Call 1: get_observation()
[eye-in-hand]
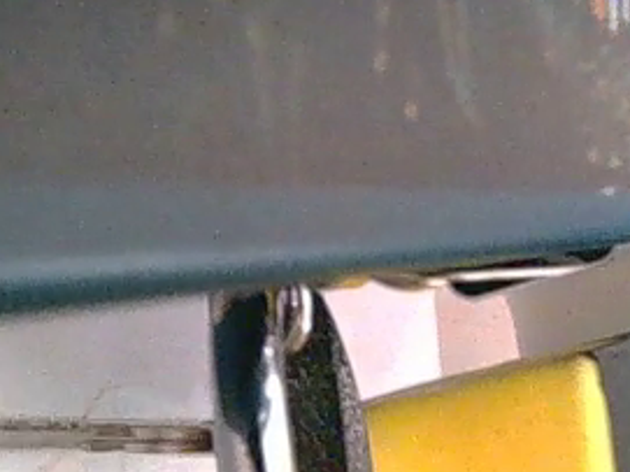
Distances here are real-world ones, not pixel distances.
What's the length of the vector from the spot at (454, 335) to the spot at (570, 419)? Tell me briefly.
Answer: ~0.538 metres
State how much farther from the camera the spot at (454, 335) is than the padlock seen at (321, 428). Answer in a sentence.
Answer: The gap is 0.567 metres.
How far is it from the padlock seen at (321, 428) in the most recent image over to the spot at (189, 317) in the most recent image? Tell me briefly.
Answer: Just about 0.153 metres.
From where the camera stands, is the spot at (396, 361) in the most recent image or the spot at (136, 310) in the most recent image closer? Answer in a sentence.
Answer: That would be the spot at (136, 310) in the most recent image.
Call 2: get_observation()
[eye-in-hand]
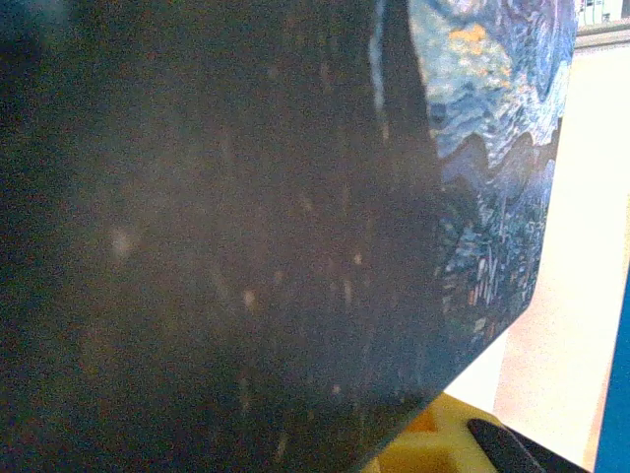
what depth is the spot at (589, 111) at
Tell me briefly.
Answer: Estimated at 0.593 metres.
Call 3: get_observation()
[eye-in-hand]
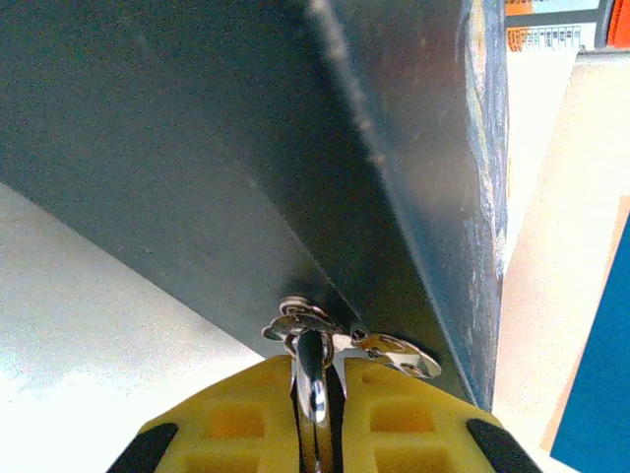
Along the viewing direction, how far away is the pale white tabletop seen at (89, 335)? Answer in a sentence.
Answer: The depth is 0.125 metres.
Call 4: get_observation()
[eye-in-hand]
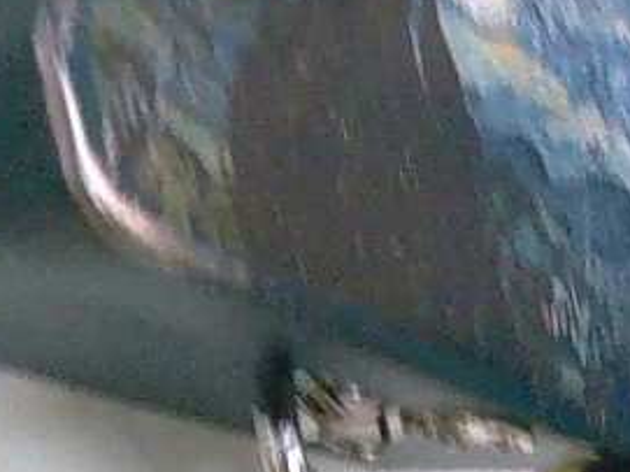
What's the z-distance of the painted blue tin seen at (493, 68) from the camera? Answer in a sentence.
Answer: I'd estimate 0.125 metres.
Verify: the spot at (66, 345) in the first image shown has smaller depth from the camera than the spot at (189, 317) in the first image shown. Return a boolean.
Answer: True
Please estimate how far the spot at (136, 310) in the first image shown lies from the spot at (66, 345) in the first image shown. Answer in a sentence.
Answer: I'd say 0.030 metres.
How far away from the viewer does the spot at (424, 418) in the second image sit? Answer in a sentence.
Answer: Its depth is about 0.063 metres.
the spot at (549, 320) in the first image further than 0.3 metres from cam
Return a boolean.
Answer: False
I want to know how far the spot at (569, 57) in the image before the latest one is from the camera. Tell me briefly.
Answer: Depth: 0.565 metres.
